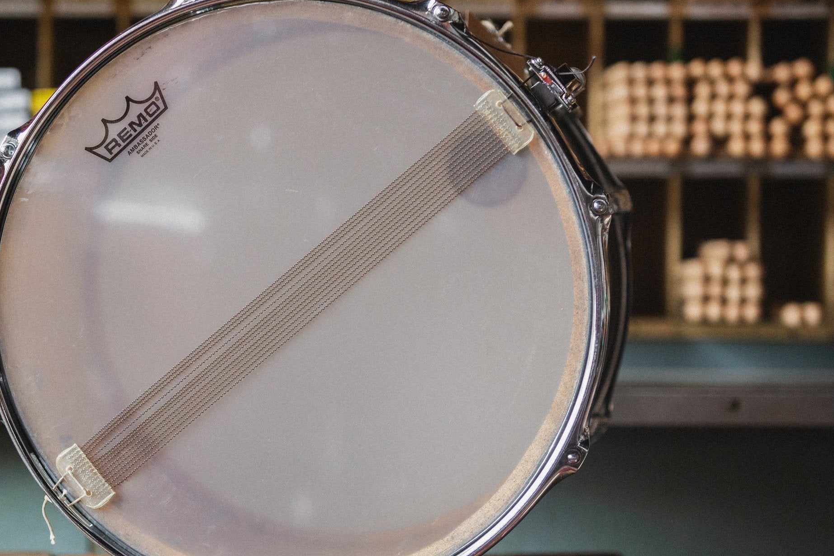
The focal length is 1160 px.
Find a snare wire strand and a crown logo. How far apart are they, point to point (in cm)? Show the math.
Snare wire strand: at (293, 301), depth ≈ 68.3 cm
Crown logo: at (129, 124), depth ≈ 67.9 cm
Offset in the image plane ≈ 14.1 cm
Depth offset = 68.3 − 67.9 = 0.4 cm
Straight-line distance = √(offset in the image plane² + depth offset²) = √(14.1² + 0.4²) = 14.1 cm
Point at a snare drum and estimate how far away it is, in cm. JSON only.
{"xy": [305, 293], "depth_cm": 68.3}
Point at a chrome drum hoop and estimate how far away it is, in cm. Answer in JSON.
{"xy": [595, 266], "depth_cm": 64.3}
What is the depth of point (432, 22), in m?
0.64
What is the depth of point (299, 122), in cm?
67.6
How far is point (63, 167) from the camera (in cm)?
67.9
